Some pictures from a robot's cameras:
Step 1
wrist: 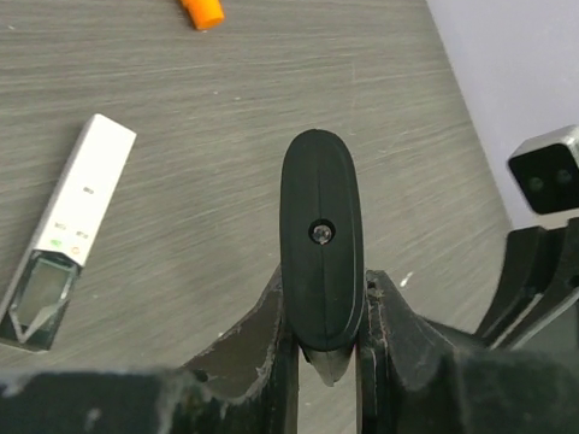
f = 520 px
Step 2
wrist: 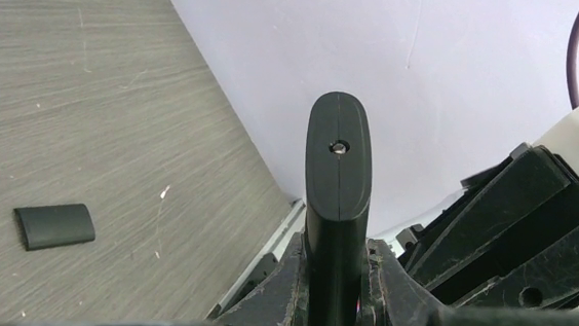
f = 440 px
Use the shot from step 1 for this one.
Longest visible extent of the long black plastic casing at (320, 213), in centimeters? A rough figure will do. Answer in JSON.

{"estimate_cm": 4}

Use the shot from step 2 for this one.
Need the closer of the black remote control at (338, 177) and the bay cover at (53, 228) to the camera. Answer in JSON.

{"estimate": "black remote control"}

